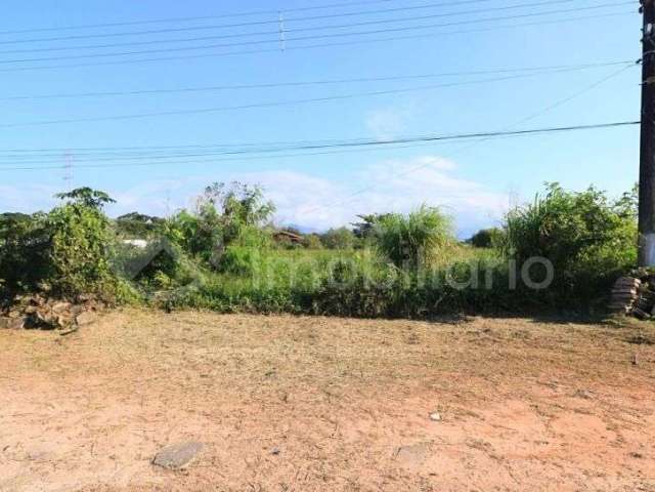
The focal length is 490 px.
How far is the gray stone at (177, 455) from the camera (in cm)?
316.6
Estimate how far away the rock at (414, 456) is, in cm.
312.3
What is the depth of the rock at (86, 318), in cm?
738.3
